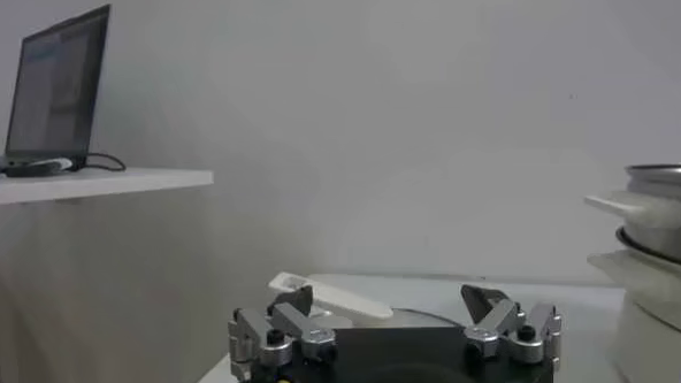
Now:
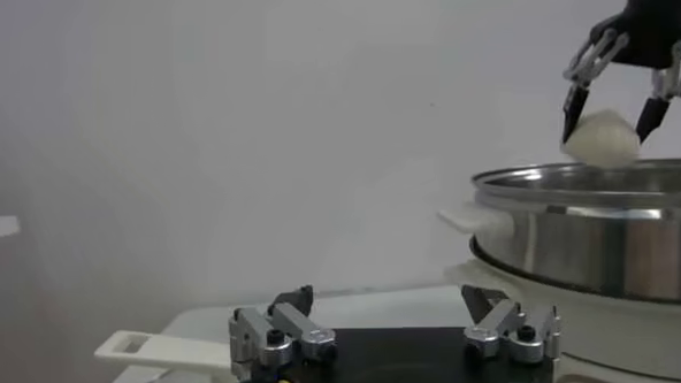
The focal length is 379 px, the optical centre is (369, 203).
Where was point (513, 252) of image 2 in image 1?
[677, 242]
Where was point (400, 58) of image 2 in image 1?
[543, 49]
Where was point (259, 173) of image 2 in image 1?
[391, 155]
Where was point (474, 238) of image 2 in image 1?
[622, 229]
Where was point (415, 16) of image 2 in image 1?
[564, 7]
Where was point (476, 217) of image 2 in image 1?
[639, 203]
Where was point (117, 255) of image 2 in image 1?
[264, 218]
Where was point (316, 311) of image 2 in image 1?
[433, 290]
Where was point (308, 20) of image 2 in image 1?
[454, 12]
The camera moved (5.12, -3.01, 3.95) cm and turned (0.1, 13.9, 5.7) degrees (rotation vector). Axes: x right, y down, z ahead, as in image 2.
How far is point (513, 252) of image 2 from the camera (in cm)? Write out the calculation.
Match in image 1: (677, 242)
Lens distortion: small
Corrected for the turn = (677, 242) rotated by (-0.1, -13.9, -5.7) degrees = (549, 215)
Parallax in y = 215 − 252 = -37 px
Pixels from centre = 215 − 203 = 12 px
Depth = (focal length × move down − pixels from centre × move ahead) ÷ parallax = (379 × (-3.01) − 12 × 3.95) ÷ (-37) = (-1140.79 − 47.4) ÷ (-37) = -1188.19 ÷ (-37) = 32.1 cm
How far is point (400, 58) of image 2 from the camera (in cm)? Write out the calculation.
Match in image 1: (543, 49)
Lens distortion: small
Corrected for the turn = (543, 49) rotated by (-0.1, -13.9, -5.7) degrees = (427, 50)
Parallax in x = 427 − 400 = 27 px
Pixels from centre = 427 − 369 = 58 px
Depth = (focal length × move right − pixels from centre × move ahead) ÷ parallax = (379 × 5.12 − 58 × 3.95) ÷ 27 = (1940.48 − 229.1) ÷ 27 = 1711.38 ÷ 27 = 63.4 cm
